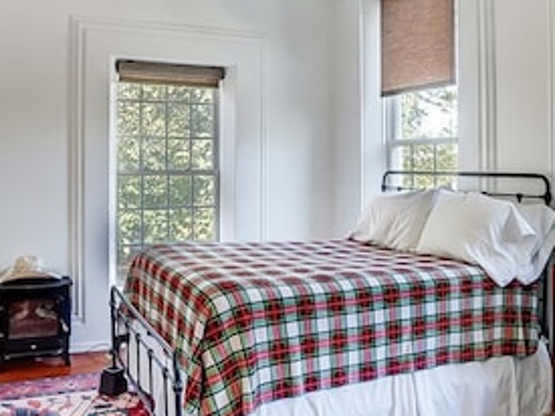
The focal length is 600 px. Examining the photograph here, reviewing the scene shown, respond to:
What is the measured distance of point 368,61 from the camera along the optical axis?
15.1 feet

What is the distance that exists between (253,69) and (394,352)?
2.72 meters

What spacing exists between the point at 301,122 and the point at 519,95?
196cm

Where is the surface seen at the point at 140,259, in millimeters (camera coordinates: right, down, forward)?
(-735, 264, 3213)

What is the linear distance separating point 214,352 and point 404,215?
168cm

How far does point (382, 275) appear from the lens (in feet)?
8.74

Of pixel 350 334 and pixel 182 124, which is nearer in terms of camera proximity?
pixel 350 334

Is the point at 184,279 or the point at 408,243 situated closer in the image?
the point at 184,279

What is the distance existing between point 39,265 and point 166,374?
1.96 meters

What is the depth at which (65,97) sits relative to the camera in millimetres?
4049

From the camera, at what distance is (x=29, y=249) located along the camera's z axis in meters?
4.03

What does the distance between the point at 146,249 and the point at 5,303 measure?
1137 millimetres

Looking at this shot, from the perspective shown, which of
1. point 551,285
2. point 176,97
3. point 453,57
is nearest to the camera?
point 551,285

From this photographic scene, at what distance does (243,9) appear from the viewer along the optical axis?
459 cm

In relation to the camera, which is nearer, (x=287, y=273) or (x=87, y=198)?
(x=287, y=273)

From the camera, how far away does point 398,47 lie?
4308 mm

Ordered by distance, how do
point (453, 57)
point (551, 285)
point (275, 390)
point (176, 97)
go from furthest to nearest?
point (176, 97)
point (453, 57)
point (551, 285)
point (275, 390)

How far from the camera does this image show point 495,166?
3.48 m

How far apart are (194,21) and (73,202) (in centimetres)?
161

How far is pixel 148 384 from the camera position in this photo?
2815mm

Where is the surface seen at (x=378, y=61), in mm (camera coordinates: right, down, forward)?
(767, -1134, 4571)

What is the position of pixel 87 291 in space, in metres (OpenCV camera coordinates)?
(-1.32, 0.57, 4.19)

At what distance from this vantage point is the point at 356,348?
2539 millimetres
